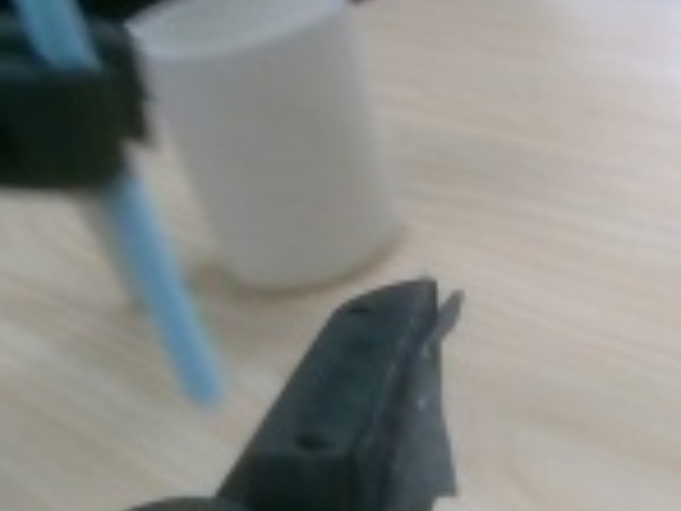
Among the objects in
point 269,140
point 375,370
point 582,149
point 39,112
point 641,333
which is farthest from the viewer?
point 582,149

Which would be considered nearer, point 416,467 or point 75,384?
point 416,467

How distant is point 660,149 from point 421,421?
0.343 metres

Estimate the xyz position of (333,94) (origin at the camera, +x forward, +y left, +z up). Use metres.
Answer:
(0.347, 0.001, 0.054)

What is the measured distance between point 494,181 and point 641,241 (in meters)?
0.085

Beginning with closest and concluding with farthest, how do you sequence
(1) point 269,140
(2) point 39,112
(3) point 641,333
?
(2) point 39,112 < (3) point 641,333 < (1) point 269,140

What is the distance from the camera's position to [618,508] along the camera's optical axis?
24.8cm

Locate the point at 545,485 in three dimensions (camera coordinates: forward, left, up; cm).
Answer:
(26.3, -5.5, -6.2)

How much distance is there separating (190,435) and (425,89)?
0.255m

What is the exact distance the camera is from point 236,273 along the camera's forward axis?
0.395m

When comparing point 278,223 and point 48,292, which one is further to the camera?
point 48,292

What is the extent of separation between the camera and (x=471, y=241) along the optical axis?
1.252 feet

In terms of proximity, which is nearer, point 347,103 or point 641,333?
point 641,333

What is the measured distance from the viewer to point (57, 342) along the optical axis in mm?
402

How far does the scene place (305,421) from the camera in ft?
0.252

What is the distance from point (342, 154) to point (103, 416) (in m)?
0.118

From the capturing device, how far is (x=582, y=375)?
0.975 ft

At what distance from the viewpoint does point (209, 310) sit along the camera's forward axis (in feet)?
1.279

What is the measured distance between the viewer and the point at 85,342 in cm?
39.6

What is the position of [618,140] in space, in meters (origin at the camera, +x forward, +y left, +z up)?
(0.420, -0.120, 0.050)

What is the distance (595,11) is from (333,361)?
520mm

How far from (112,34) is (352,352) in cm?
13.0

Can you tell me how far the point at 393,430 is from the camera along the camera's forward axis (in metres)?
0.081
